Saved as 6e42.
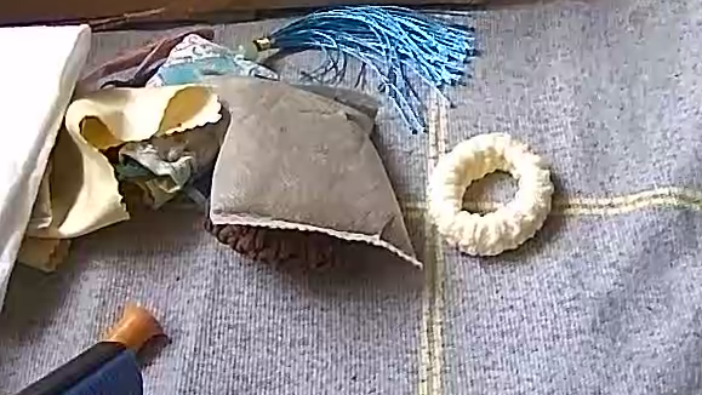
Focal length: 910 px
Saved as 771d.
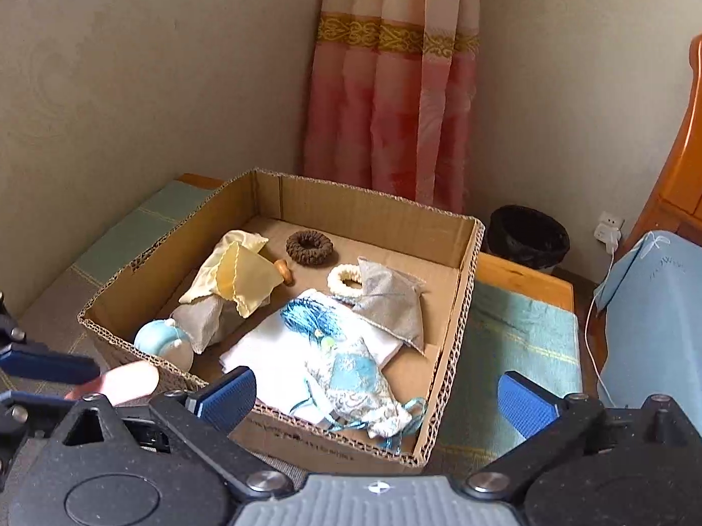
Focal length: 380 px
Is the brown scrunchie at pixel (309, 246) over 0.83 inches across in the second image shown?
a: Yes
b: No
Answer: a: Yes
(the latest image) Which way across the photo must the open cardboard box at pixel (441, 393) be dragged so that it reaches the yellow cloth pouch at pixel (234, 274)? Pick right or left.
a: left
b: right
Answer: a: left
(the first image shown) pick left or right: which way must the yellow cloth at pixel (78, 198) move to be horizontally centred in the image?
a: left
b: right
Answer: b: right
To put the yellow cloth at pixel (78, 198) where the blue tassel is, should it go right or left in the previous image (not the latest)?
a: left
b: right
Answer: b: right
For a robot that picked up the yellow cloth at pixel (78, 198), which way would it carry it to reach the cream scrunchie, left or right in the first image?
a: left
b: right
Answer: b: right
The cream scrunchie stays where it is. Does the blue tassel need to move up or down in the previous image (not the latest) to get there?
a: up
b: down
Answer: b: down
